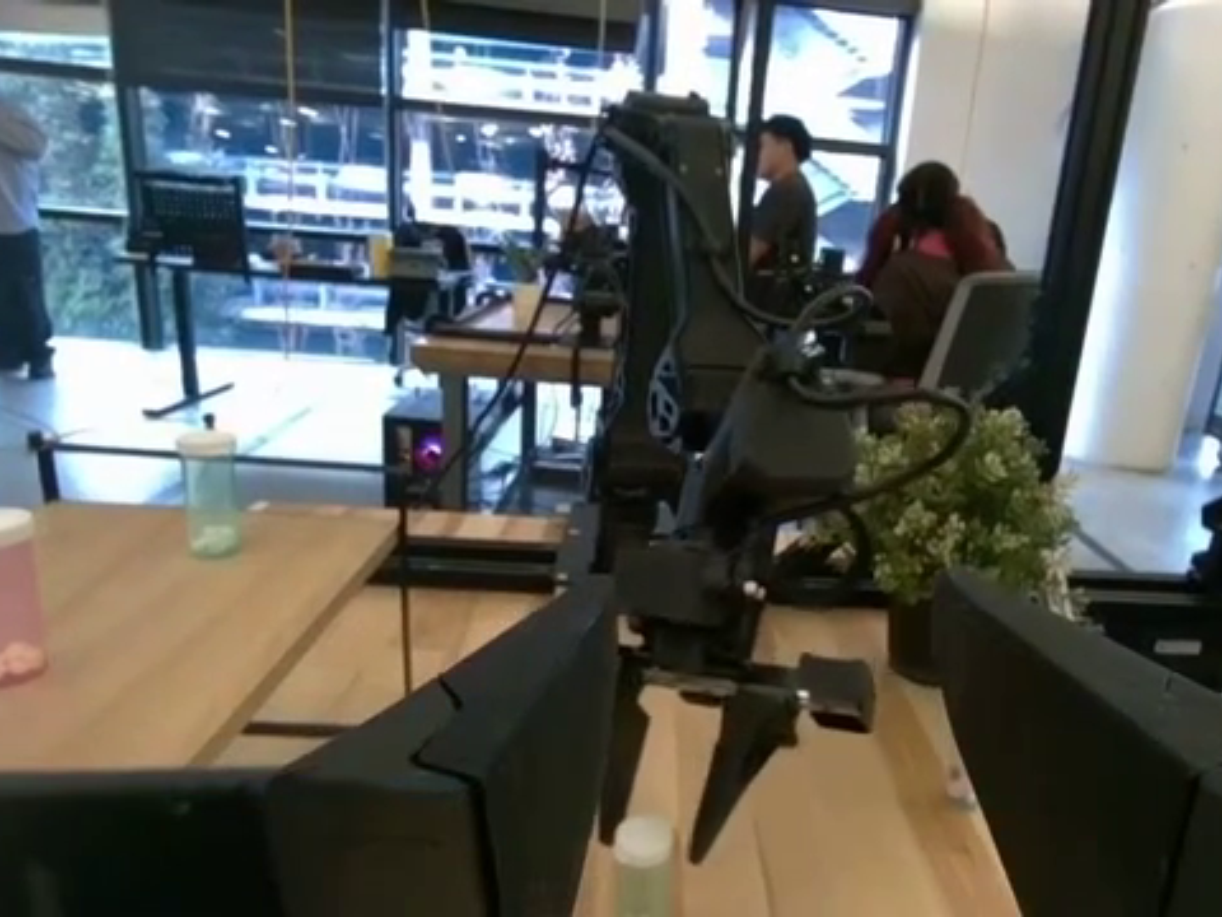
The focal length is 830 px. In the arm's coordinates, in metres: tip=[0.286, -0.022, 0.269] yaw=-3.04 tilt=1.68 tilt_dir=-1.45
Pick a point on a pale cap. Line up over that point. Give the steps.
Pale cap: at (645, 854)
Spot straight below the gripper: below the image
Offset right in the image ≈ -0.016 m
Offset up in the image ≈ 0.218 m
Image right, in the arm's axes = (cos(yaw), sin(yaw)) = (cos(-3.04), sin(-3.04)) = (-0.995, -0.101)
Image up, in the arm's axes = (-sin(yaw), cos(yaw)) = (0.101, -0.995)
Move = offset right × image right + offset up × image up = -0.016 × (-0.995, -0.101) + 0.218 × (0.101, -0.995) = (0.038, -0.215) m
New position = tip + move = (0.286, -0.022) + (0.038, -0.215) = (0.324, -0.237) m
Distance to move = √(0.038² + (-0.215)²) = 0.218 m
Already lined up (within 0.02 m)? 0.218 ≥ 0.02, so no
